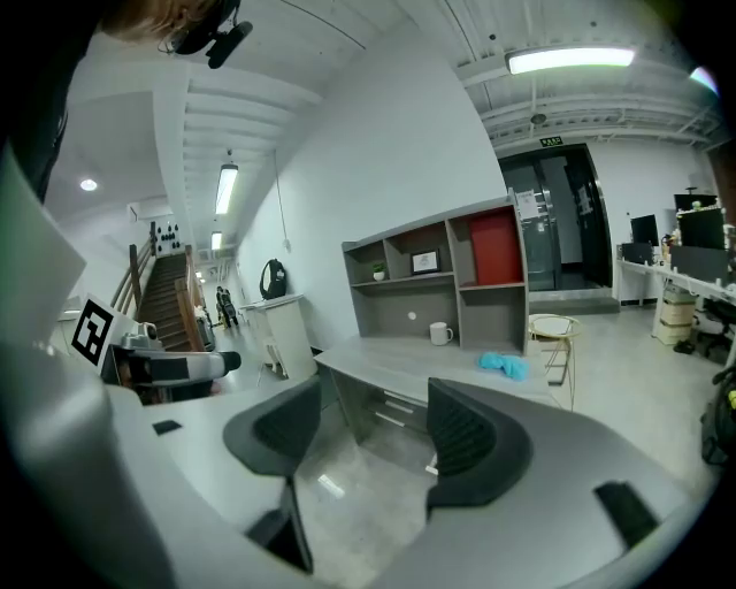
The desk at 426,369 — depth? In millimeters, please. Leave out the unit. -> 630
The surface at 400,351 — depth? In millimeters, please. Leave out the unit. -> 821
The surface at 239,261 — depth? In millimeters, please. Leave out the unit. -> 3941
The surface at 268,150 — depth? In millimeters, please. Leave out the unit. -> 1709
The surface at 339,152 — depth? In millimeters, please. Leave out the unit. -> 1048
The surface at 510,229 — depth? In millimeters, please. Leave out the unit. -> 550
